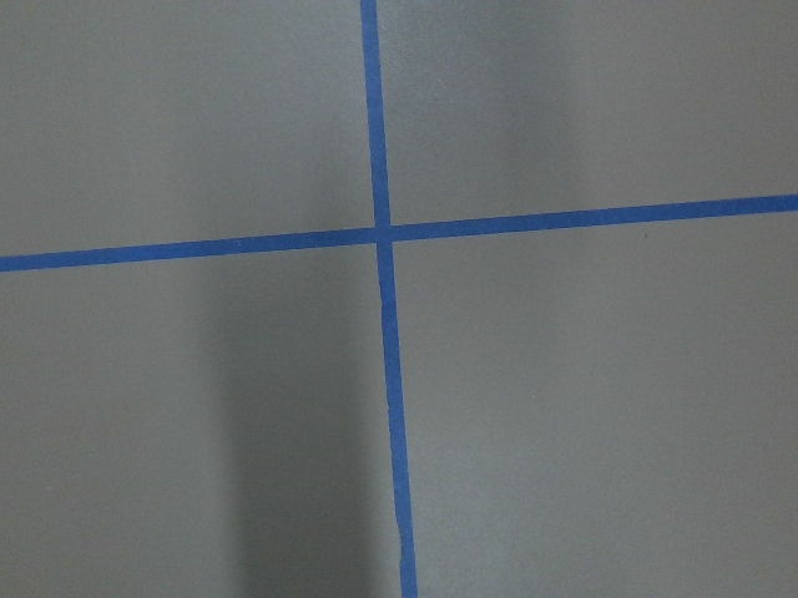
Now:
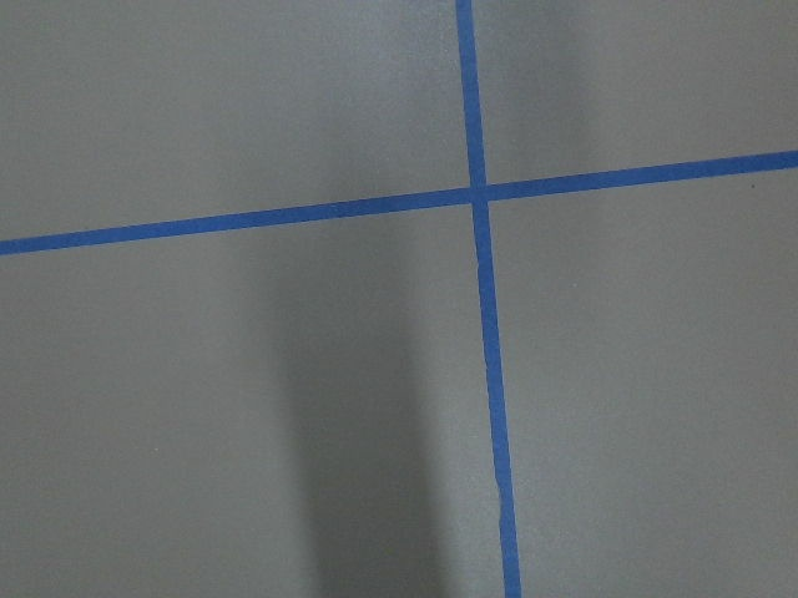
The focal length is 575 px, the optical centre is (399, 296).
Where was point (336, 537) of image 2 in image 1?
[234, 580]
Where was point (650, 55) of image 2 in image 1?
[549, 104]
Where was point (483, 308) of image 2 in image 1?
[386, 347]
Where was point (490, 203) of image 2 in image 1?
[394, 244]
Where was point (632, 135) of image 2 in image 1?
[532, 181]
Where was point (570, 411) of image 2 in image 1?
[470, 452]
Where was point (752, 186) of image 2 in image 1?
[644, 233]
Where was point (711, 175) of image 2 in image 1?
[606, 221]
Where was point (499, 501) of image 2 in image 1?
[399, 542]
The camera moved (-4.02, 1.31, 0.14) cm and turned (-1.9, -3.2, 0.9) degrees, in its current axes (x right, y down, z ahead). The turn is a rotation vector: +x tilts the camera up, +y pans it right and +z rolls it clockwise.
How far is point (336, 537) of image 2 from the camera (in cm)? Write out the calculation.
Same point in image 1: (234, 580)
Lens distortion: small
Corrected for the turn = (234, 580) rotated by (1.9, 3.2, -0.9) degrees = (275, 555)
Shift in x = 275 - 336 = -61 px
Pixels from centre = 275 - 399 = -124 px
Depth = (focal length × move right - pixels from centre × move ahead) / shift = (575 × (-4.02) - (-124) × 0.14) / (-61) = (-2311.5 - (-17.36)) / (-61) = -2294.14 / (-61) = 37.6 cm
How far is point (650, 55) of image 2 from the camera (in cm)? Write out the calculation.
Same point in image 1: (549, 104)
Lens distortion: small
Corrected for the turn = (549, 104) rotated by (1.9, 3.2, -0.9) degrees = (583, 77)
Shift in x = 583 - 650 = -67 px
Pixels from centre = 583 - 399 = 184 px
Depth = (focal length × move right - pixels from centre × move ahead) / shift = (575 × (-4.02) - 184 × 0.14) / (-67) = (-2311.5 - 25.76) / (-67) = -2337.26 / (-67) = 34.9 cm
